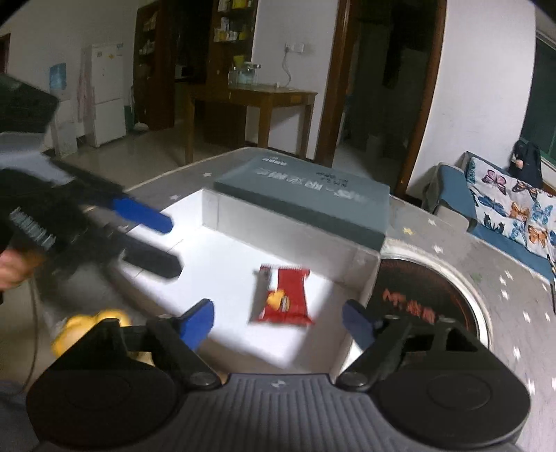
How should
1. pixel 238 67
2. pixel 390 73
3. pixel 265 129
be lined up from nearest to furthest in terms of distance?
pixel 265 129 → pixel 238 67 → pixel 390 73

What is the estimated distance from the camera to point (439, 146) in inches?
63.85

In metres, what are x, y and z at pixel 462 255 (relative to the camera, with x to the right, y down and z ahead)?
(0.384, 0.032, 0.435)

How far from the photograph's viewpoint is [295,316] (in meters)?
0.268

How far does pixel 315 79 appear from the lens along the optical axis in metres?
1.893

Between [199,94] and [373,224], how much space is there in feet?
5.943

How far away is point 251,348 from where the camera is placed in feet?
0.824

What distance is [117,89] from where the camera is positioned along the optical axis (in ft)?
8.327

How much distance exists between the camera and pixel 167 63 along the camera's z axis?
2.778m

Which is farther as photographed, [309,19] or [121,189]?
[309,19]

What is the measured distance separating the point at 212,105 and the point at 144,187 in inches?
99.37

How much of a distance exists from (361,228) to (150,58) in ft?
13.398

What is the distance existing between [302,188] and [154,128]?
370.0cm

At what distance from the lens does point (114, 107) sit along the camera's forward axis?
2641 millimetres

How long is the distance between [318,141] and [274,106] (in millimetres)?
772

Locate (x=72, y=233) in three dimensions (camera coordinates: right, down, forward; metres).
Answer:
(-0.099, -0.003, 0.097)

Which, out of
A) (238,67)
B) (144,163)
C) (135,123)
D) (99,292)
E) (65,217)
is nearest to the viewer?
(65,217)

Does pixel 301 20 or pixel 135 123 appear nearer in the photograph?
pixel 301 20

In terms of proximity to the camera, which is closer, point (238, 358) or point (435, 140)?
point (238, 358)

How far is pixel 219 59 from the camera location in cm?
236.2

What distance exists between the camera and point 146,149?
2616 mm

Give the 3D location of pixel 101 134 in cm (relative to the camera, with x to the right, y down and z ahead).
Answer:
(-233.5, -141.5, 266.4)

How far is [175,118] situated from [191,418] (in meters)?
4.204
